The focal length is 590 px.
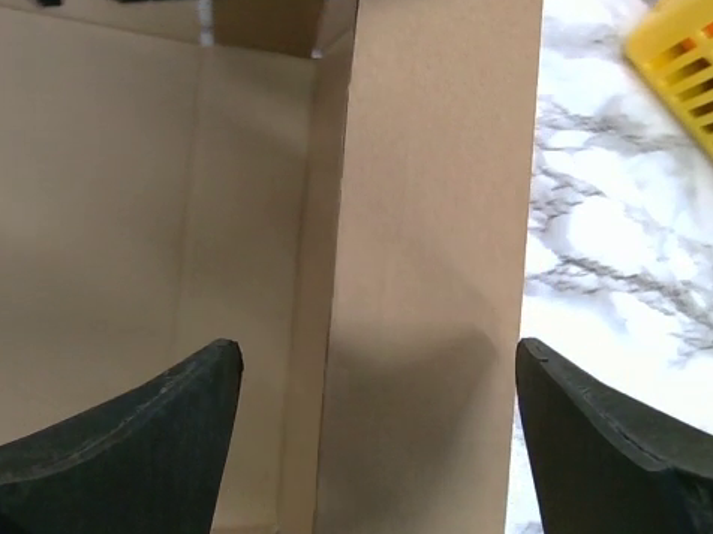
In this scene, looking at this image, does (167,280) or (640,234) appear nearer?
(167,280)

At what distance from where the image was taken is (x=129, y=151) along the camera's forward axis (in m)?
0.307

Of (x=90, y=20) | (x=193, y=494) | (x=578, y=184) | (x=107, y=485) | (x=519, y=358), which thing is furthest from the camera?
(x=578, y=184)

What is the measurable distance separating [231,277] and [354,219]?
18.7 centimetres

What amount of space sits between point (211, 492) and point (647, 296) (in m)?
0.341

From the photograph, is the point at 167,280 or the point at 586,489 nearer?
the point at 586,489

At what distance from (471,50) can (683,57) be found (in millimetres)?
260

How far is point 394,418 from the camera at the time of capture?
146 millimetres

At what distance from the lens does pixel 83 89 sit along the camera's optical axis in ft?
0.990

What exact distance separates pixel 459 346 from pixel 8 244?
9.48 inches

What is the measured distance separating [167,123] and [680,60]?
0.298 meters

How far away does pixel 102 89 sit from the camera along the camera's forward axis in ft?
0.997

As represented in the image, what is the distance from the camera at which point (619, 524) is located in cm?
7.8

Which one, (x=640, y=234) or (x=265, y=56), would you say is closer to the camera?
(x=265, y=56)

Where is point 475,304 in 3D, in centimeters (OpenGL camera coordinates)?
(3.1, -1.0, -15.1)

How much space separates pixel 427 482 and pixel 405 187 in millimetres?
75

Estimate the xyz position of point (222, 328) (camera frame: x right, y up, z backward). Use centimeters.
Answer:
(-7.0, -3.2, -31.5)

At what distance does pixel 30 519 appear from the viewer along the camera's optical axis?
68mm

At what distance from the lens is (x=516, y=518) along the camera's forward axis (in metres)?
0.354

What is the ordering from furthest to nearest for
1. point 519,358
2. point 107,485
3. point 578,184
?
point 578,184 → point 519,358 → point 107,485

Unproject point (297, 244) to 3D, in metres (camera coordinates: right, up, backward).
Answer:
(-0.032, 0.012, -0.327)

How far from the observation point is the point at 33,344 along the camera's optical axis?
0.293m

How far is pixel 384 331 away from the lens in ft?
0.476
